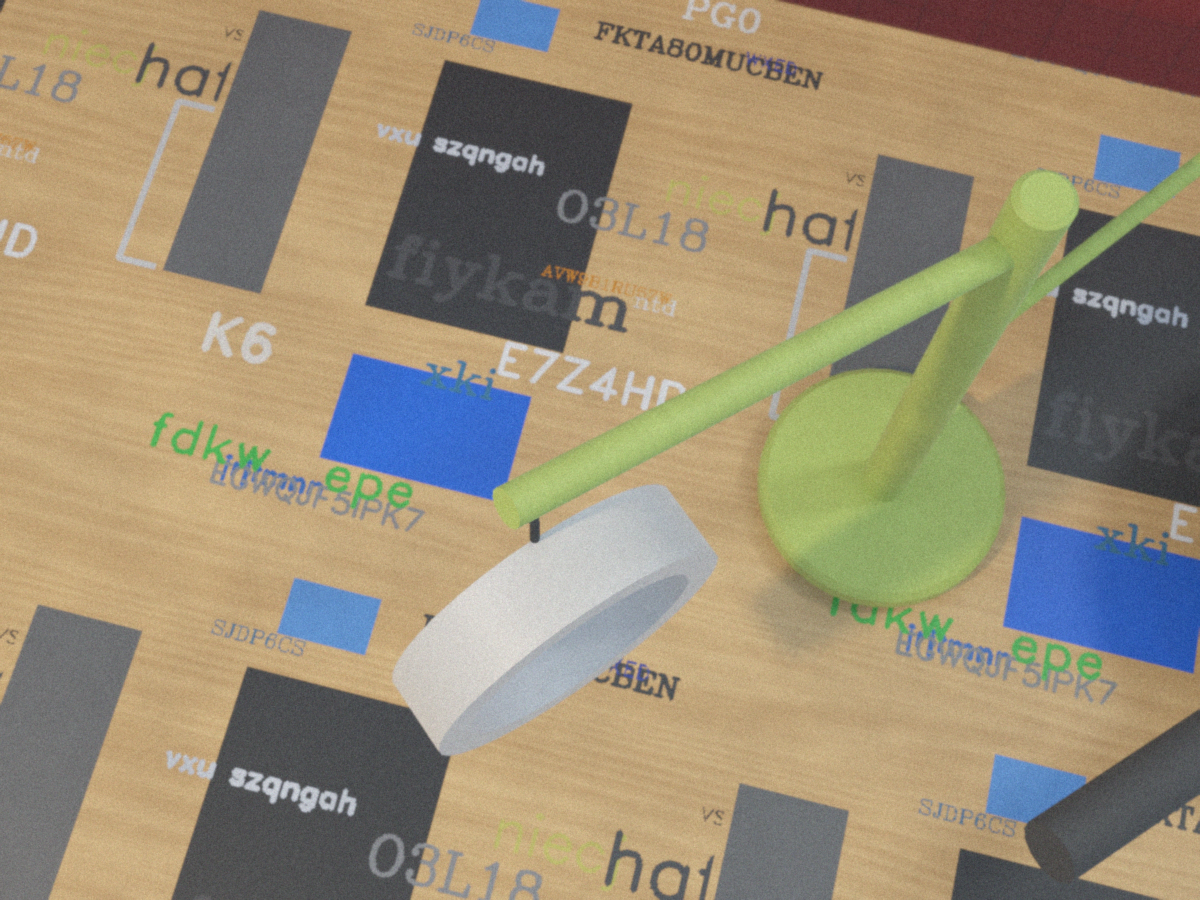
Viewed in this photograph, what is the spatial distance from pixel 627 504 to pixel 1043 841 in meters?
0.18

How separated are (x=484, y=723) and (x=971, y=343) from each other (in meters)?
0.19

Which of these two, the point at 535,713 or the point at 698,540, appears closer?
the point at 698,540

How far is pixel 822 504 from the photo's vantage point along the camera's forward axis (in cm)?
69.8

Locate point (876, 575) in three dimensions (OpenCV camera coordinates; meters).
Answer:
(0.110, 0.050, 0.688)

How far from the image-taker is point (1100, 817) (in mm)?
530

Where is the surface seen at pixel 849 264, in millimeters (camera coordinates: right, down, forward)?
(108, -81, 750)

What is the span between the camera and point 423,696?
0.47 meters

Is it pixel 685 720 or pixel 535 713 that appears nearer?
pixel 535 713

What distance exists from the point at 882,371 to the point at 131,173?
0.34 meters

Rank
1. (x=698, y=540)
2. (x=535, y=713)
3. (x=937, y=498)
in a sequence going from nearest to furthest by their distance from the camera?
(x=698, y=540)
(x=535, y=713)
(x=937, y=498)

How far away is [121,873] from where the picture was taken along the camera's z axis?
65.4 centimetres

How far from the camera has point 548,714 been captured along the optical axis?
68.0 centimetres

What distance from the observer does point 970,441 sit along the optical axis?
0.71m

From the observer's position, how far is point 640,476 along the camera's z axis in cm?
71.4

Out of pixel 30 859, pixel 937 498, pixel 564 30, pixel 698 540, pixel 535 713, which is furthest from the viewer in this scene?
pixel 564 30

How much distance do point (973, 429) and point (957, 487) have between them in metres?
0.03

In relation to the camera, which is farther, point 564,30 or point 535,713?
point 564,30

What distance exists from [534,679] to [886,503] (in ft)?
0.73

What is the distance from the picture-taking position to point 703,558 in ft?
1.59

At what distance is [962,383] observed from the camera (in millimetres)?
579

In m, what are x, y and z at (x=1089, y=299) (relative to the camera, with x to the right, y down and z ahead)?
(0.212, -0.065, 0.748)

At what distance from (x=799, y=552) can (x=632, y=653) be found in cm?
7.8
